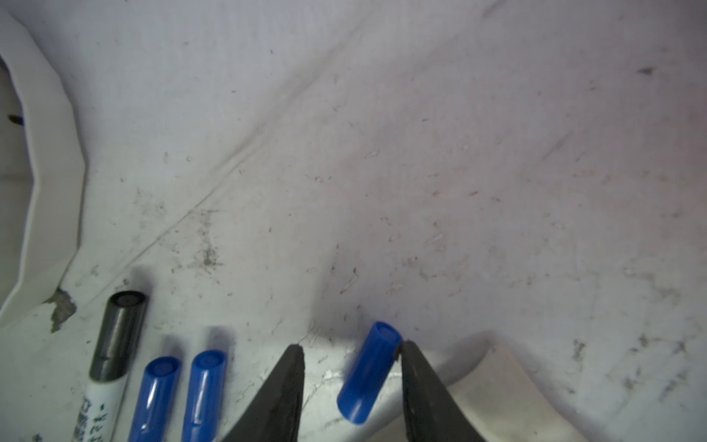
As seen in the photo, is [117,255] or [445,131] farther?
[117,255]

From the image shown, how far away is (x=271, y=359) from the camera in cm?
11.0

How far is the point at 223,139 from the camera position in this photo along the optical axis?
0.105m

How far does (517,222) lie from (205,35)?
0.470 ft

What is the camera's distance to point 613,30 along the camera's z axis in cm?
8.6

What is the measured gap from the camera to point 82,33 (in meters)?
0.108

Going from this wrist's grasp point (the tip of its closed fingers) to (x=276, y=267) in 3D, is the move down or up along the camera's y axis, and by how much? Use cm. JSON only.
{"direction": "up", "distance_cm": 2.9}

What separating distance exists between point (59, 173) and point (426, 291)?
15.6 cm

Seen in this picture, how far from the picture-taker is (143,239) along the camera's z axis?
11.3 centimetres

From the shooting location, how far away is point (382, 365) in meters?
0.095

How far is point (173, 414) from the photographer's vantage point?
0.118 metres

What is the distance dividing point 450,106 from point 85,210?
166 millimetres

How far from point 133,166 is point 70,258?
2.01 inches

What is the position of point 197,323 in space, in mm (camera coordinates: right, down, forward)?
(-69, 47, 113)

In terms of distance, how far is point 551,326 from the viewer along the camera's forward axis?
96 mm

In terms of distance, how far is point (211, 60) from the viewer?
10.3 centimetres

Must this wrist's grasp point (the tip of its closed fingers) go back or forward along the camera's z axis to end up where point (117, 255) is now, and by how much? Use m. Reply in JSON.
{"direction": "forward", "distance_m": 0.021}

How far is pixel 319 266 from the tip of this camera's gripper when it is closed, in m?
0.034

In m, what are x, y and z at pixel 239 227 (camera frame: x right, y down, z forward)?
(-0.047, 0.005, 0.107)

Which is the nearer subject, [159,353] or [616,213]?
[616,213]

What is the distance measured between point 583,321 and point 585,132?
0.218 feet

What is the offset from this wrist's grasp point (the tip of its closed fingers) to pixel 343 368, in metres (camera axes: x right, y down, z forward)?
(-0.002, 0.012, 0.013)

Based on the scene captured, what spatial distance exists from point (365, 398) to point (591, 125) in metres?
0.126

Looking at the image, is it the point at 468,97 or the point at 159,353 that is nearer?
the point at 468,97

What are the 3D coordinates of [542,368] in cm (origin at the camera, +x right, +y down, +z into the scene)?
(7.6, 5.7, 9.7)
